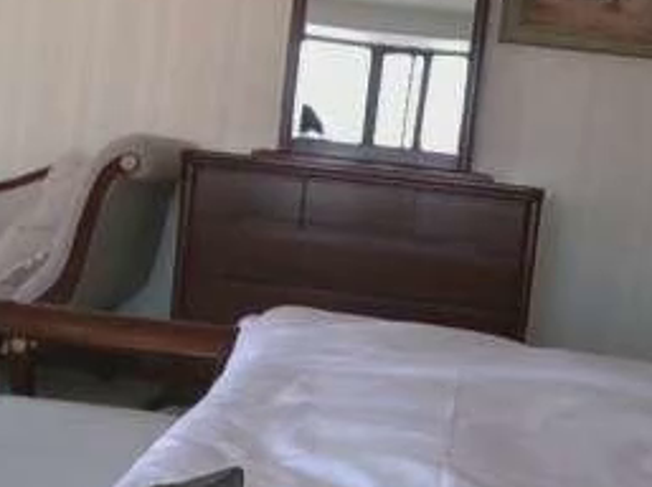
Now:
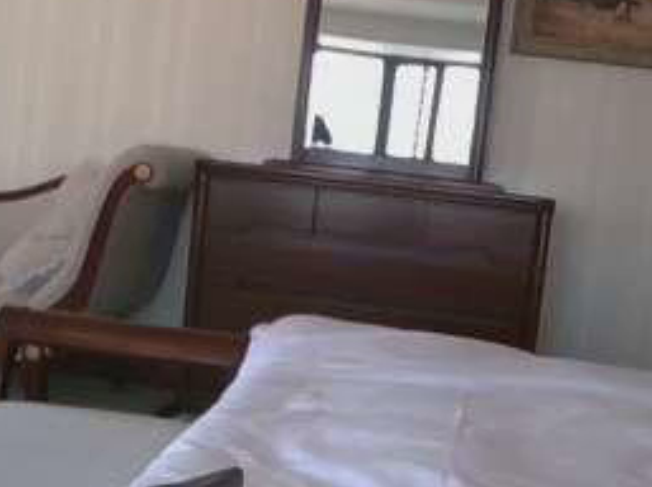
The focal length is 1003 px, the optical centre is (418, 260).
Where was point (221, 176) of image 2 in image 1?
[208, 166]
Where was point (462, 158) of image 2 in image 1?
[451, 148]
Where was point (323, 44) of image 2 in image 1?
[310, 33]
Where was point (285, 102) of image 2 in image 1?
[272, 92]
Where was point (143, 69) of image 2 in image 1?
[128, 59]
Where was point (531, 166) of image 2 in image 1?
[520, 155]
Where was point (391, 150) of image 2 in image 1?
[379, 140]
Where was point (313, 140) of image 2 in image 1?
[301, 130]
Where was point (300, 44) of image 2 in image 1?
[287, 33]
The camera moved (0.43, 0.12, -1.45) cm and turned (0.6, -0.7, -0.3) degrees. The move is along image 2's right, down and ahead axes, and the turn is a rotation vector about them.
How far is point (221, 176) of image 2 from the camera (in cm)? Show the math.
In image 1: (208, 166)
Lens distortion: small
Without the rotation = (208, 166) rotated by (-0.6, 0.7, 0.3) degrees = (221, 176)
Disparity in x = 221 − 221 = 0 px, too small to triangulate
Depth by eye ≈ 321.2 cm
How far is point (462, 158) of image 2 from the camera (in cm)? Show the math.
In image 1: (451, 148)
Lens distortion: small
Without the rotation = (451, 148) rotated by (-0.6, 0.7, 0.3) degrees = (464, 159)
Disparity in x = 464 − 462 = 2 px, too small to triangulate
Depth by eye ≈ 362.3 cm
